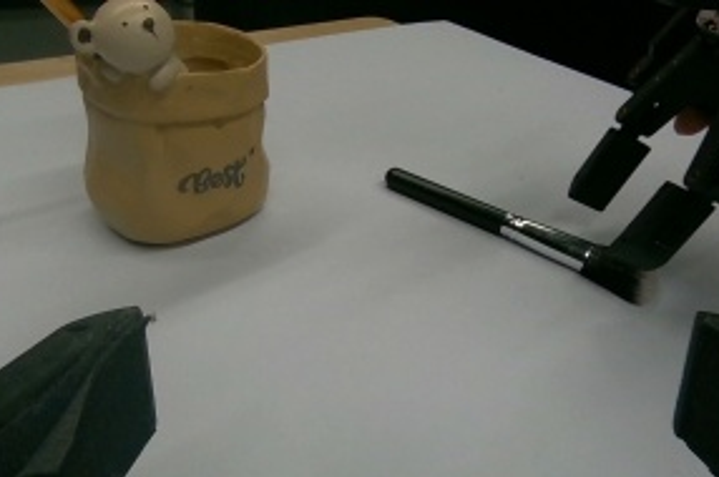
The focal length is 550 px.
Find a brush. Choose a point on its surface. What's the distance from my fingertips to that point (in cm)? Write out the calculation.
Where the fingertips would meet: at (406, 338), depth: about 11.4 cm
Brush: at (569, 249), depth: about 27.3 cm
Forward = object depth - fingertip depth = 27.3 - 11.4 = 15.9 cm
Right of the fingertips: about 9.5 cm
Down from the fingertips: about -3.4 cm
Straight-line distance = sqrt(forward^2 + right^2 + down^2) = sqrt(15.9^2 + 9.5^2 + (-3.4)^2) = 18.8 cm
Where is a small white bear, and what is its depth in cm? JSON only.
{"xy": [126, 31], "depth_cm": 18.4}
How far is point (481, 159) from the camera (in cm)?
36.3
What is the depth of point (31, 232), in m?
0.25
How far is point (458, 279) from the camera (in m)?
0.26
